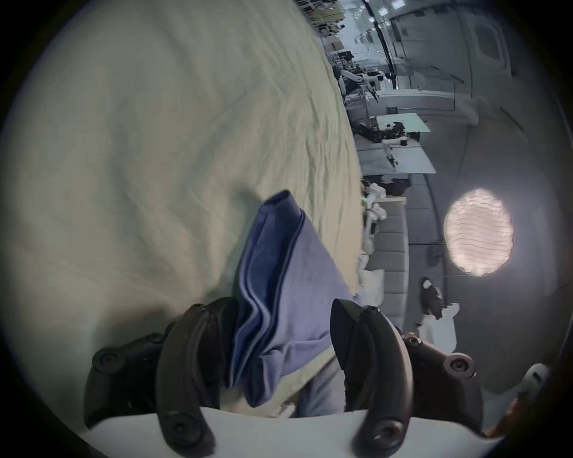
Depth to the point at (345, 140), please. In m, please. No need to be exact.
The depth is 0.57 m.

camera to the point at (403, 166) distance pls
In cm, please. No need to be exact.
The point at (403, 166) sits about 255 cm away.

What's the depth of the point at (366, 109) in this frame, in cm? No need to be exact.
Looks like 306 cm.

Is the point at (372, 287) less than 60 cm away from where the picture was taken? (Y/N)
N

